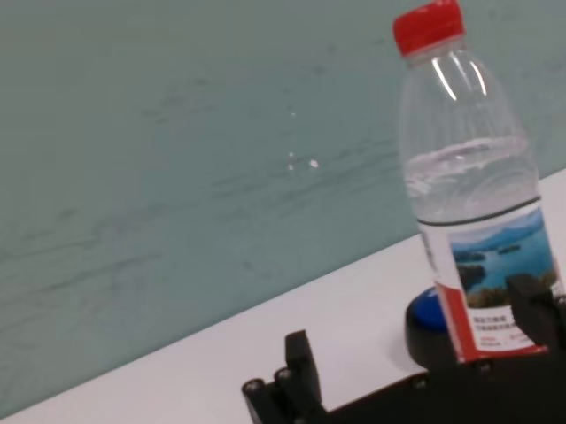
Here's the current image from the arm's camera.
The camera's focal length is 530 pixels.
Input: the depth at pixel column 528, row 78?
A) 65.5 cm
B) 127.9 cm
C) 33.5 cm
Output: A)
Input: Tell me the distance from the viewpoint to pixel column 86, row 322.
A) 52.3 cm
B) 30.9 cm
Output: A)
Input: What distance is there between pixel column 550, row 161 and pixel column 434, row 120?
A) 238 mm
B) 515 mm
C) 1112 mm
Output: B)
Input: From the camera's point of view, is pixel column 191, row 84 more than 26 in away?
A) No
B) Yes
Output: A)
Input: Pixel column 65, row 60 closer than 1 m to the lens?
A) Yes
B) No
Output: A)
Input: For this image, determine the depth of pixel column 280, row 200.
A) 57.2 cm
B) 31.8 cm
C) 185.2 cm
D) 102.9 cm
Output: A)
